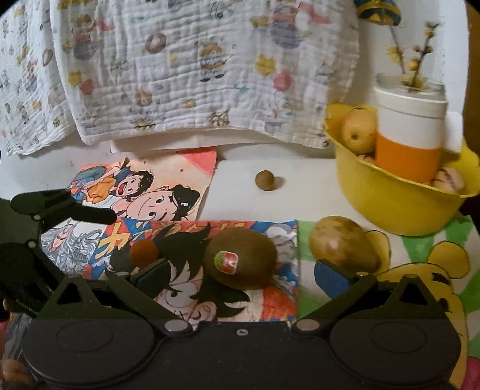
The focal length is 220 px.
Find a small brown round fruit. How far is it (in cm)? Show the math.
Position in the image: (264, 179)
Edge pixels: (265, 170), (265, 190)
Apparent span = 190 − 170 = 20 px
True span ≈ 2.8 cm
Distance = focal length × true span ÷ apparent span = 220 × 2.8 ÷ 20 = 30.8 cm
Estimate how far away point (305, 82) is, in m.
0.251
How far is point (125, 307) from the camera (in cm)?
6.3
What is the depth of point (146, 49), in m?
0.249
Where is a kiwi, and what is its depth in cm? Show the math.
Position in the image: (240, 256)
Edge pixels: (205, 248), (274, 267)
Apparent span = √((274 − 205)² + (267 − 248)²) = 72 px
True span ≈ 6.4 cm
Distance = focal length × true span ÷ apparent span = 220 × 6.4 ÷ 72 = 19.6 cm
